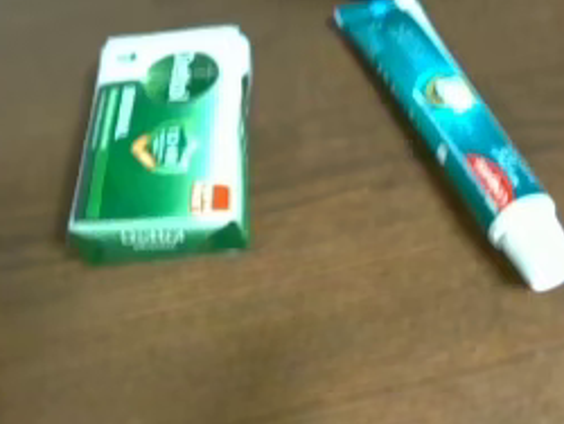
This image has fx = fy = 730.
**Question:** Give the depth of the toothpaste tube at (389, 28) relative to the camera. Report lengths in cm. No need to be exact. Digits only.
**Answer:** 29

**Question:** gripper aperture needed for the green packet at (156, 208) in cm? No need to be exact. Digits only.
**Answer:** 5

**Question:** Tell me the distance between the camera and the green packet at (156, 208). Report lengths in cm. No need to be exact. Digits only.
**Answer:** 24

